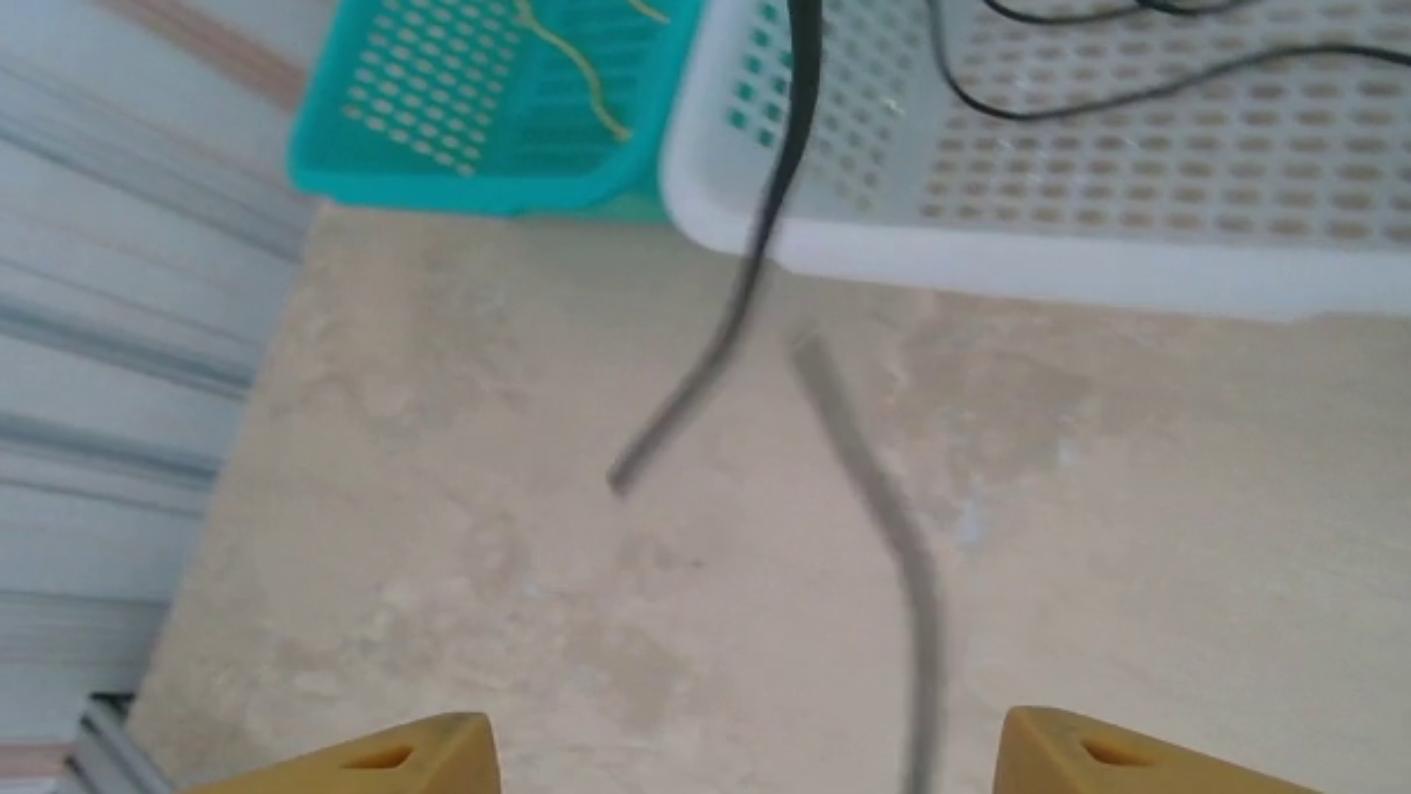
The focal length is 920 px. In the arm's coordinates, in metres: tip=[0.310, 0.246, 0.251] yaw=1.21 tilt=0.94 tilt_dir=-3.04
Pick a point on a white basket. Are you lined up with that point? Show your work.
White basket: at (1295, 187)
Where the gripper would land if lowered vertically: (1159, 747)
Gap right in the image ~ 0.068 m
Gap up in the image ~ 0.171 m
Image right, in the arm's axes = (cos(yaw), sin(yaw)) = (cos(1.21), sin(1.21)) = (0.353, 0.936)
Image up, in the arm's axes = (-sin(yaw), cos(yaw)) = (-0.936, 0.353)
Move = gap right * image right + gap up * image up = 0.068 * (0.353, 0.936) + 0.171 * (-0.936, 0.353) = (-0.136, 0.124) m
Target = tip + move = (0.310, 0.246) + (-0.136, 0.124) = (0.174, 0.370) m
Distance to move = sqrt((-0.136)**2 + 0.124**2) = 0.184 m
Lined up (within 0.02 m)? 0.184 >= 0.02, so no
